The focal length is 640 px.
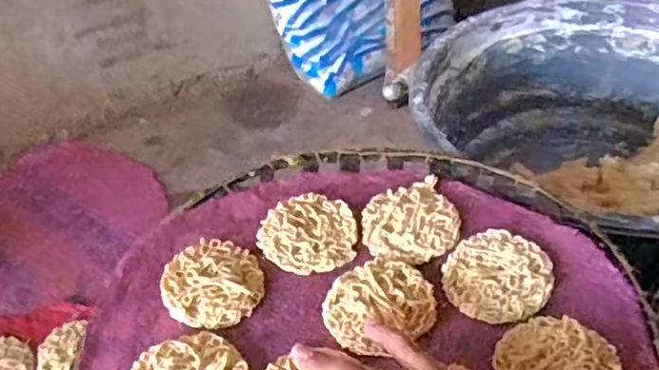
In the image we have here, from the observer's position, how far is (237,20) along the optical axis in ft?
3.411

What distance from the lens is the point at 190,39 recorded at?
1012mm

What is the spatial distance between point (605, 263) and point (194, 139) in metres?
0.681

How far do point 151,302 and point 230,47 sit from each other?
0.658m

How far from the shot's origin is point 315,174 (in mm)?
563

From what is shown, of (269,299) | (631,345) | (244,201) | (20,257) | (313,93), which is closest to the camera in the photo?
(631,345)

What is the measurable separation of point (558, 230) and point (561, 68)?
45.8 centimetres

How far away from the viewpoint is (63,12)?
0.901m

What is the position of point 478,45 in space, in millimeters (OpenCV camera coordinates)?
(191, -180, 826)

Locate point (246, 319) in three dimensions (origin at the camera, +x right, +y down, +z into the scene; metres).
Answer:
(-0.060, 0.096, 0.462)

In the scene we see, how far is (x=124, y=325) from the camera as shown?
17.98 inches

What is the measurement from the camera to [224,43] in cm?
104.4

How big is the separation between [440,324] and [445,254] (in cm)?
6.3

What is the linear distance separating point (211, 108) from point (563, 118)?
1.751 feet

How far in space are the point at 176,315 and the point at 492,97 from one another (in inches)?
22.96

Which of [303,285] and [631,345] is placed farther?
[303,285]

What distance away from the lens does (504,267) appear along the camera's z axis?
0.466 meters

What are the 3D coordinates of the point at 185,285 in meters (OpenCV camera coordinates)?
(-0.105, 0.074, 0.470)

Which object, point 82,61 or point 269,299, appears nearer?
point 269,299

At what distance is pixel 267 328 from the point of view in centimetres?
45.9

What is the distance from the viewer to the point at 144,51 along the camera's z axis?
981mm

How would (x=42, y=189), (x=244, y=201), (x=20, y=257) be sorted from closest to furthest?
(x=244, y=201) < (x=20, y=257) < (x=42, y=189)

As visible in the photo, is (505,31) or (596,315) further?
(505,31)
